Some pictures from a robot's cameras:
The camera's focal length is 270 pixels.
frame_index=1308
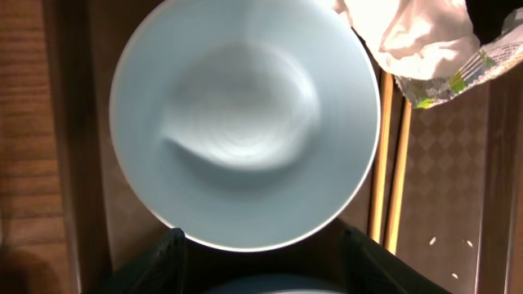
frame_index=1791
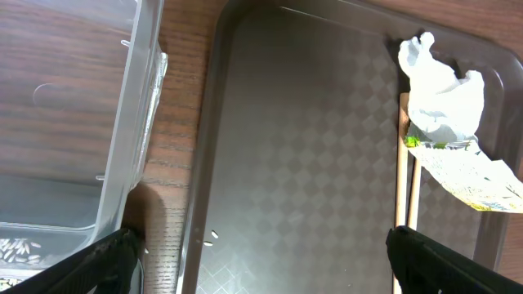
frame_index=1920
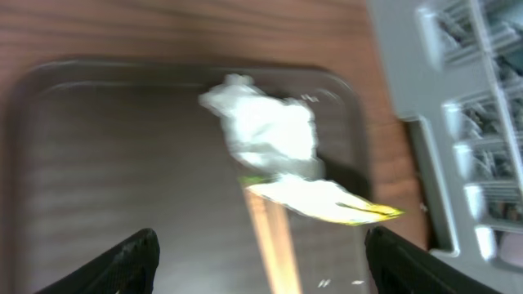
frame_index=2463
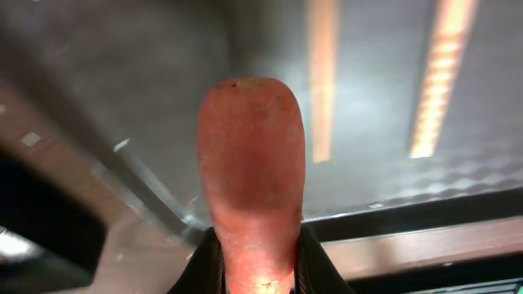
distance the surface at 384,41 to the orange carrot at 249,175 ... 9.3 centimeters
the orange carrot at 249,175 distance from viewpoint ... 6.4 centimeters
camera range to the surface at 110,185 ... 19.0 centimeters
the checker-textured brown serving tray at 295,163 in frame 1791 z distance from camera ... 22.1 centimeters
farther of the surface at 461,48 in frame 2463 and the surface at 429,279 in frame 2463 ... the surface at 429,279 in frame 2463
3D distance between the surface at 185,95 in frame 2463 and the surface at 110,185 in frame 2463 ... 10.3 centimeters
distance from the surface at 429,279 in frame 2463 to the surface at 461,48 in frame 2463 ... 25.9 centimeters
